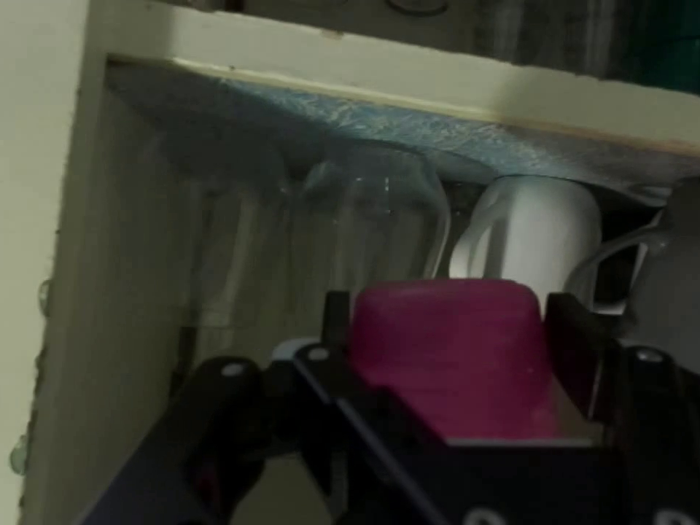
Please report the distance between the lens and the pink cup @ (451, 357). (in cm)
roughly 15.1 cm
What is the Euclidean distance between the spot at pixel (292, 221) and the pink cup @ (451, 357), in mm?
roughly 165 mm
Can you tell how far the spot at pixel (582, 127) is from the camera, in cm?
roughly 21.6 cm
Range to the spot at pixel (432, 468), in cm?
roughly 8.0 cm
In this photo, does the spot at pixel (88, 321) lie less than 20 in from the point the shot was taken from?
yes
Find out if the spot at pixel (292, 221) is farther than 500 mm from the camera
no
